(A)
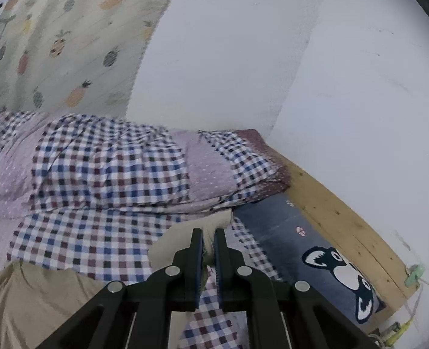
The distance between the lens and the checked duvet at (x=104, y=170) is 58.0 centimeters.
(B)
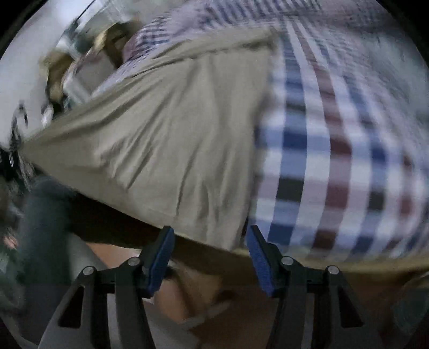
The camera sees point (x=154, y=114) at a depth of 20.4 centimeters.
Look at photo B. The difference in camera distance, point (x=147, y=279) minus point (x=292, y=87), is -8.0 centimeters.
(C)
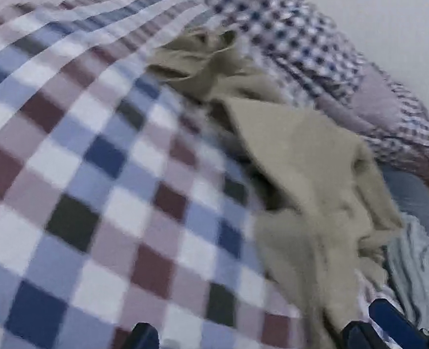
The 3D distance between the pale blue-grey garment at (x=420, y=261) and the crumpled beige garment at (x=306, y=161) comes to 48.5 centimeters.
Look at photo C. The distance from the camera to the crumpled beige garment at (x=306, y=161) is 23.9 centimeters.
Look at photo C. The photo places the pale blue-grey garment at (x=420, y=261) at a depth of 51.5 centimeters.
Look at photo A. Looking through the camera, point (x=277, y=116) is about 139.5 centimeters away.
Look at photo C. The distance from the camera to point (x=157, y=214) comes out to 16.7 centimeters.
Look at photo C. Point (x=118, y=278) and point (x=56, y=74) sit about 13.9 centimeters from each other.
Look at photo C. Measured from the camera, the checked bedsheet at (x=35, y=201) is 12.3 centimeters away.
